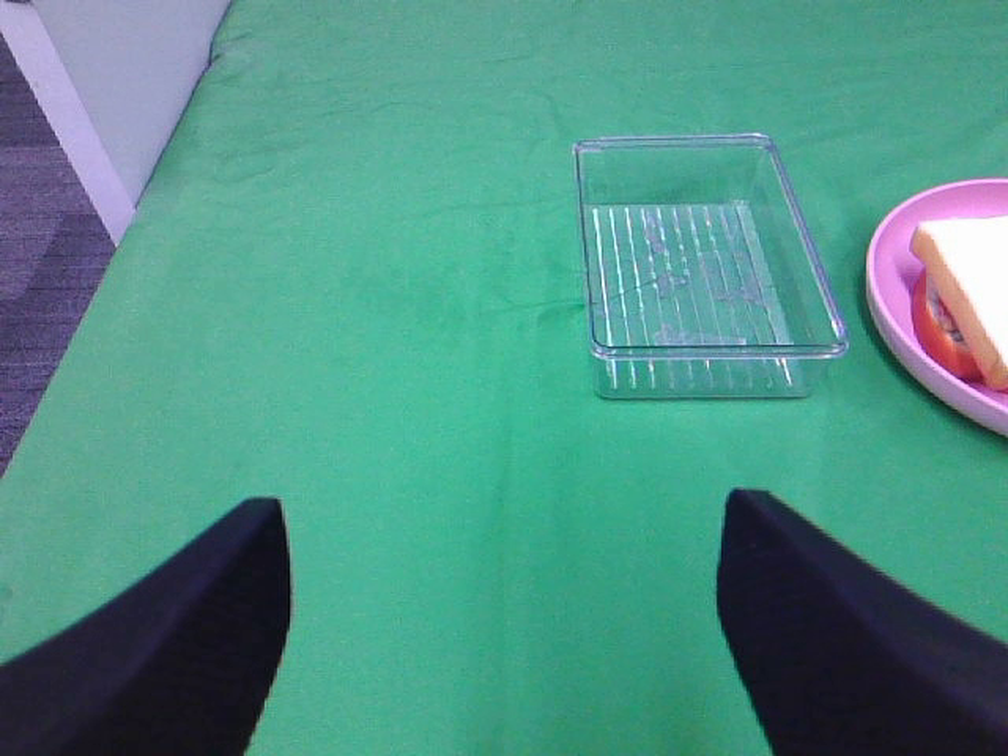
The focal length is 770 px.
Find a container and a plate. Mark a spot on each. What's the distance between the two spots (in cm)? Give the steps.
Container: at (709, 295), depth ≈ 49.4 cm
Plate: at (893, 268), depth ≈ 49.1 cm
Gap in the image plane ≈ 11.5 cm
Depth gap = 49.4 − 49.1 = 0.3 cm
Straight-line distance = √(gap in the image plane² + depth gap²) = √(11.5² + 0.3²) = 11.5 cm
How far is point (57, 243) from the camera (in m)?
1.665
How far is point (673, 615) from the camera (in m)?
0.361
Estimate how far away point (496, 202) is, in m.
0.562
